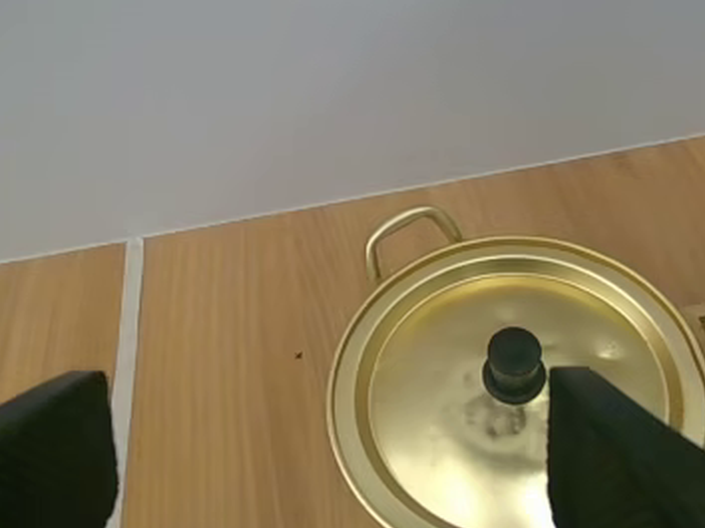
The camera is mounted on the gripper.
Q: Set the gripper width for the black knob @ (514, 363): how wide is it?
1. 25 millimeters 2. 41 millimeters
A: 1
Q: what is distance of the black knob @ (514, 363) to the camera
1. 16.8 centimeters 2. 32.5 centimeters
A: 2
